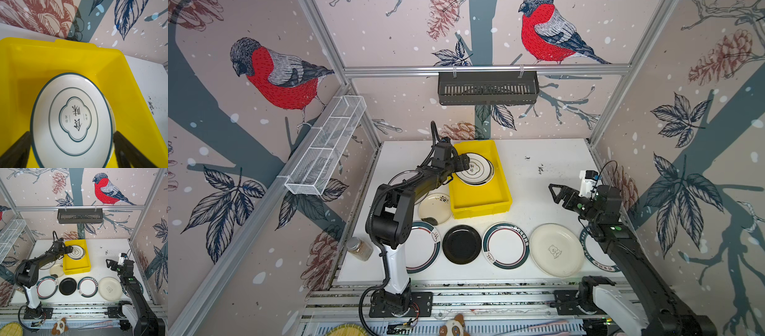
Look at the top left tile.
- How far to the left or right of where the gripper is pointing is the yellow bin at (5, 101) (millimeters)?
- From here, 66 mm left.
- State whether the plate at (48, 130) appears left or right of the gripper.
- Left, I think.
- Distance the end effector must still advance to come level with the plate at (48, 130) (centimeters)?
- The plate at (48, 130) is 4.3 cm ahead.
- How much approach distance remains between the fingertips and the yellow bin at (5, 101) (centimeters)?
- About 1.8 cm, forward only.
